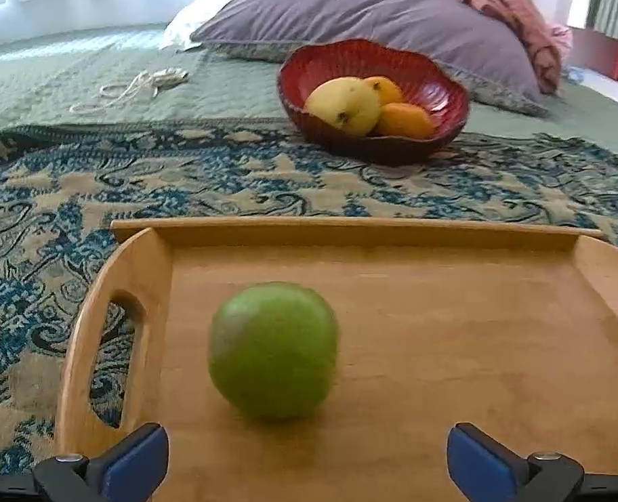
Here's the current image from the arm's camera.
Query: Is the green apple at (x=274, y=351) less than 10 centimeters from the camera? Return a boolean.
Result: false
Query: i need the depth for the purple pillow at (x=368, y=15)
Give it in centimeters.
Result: 85.6 centimeters
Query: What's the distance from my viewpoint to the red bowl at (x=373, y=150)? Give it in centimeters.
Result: 49.1 centimeters
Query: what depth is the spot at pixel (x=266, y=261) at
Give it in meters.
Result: 0.317 meters
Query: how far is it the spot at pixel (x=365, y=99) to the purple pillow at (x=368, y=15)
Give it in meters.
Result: 0.459 meters
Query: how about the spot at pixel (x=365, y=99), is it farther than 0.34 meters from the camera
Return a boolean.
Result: true
